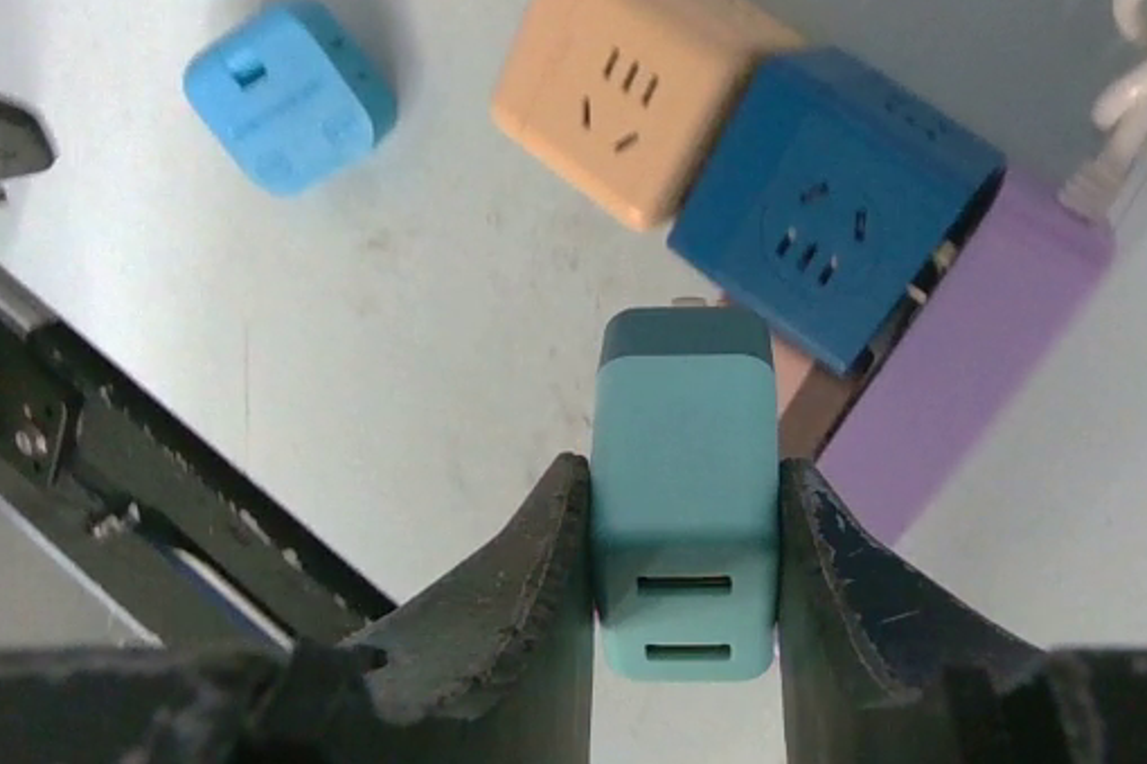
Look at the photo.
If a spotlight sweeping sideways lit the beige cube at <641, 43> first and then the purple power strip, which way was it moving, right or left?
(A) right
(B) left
A
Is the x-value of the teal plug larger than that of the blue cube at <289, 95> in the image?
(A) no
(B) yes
B
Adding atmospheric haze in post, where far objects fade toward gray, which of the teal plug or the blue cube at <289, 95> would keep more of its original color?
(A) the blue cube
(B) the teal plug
B
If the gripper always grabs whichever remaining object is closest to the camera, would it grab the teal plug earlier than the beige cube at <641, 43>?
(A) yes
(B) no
A
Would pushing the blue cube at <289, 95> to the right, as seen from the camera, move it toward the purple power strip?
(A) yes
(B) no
A
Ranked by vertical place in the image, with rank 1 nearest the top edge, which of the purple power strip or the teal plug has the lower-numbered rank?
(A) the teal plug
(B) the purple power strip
B
